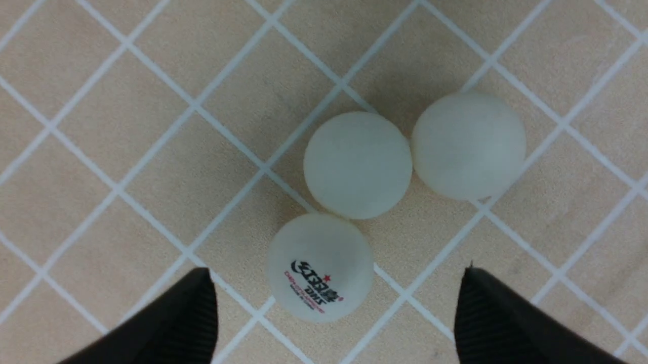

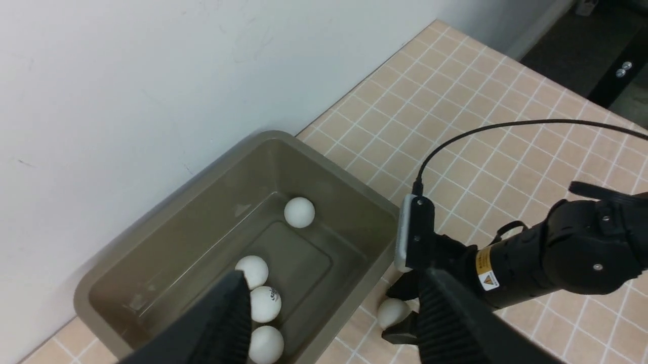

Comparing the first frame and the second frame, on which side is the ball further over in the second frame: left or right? left
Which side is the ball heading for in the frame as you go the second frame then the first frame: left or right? right
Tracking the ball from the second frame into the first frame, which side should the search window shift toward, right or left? right
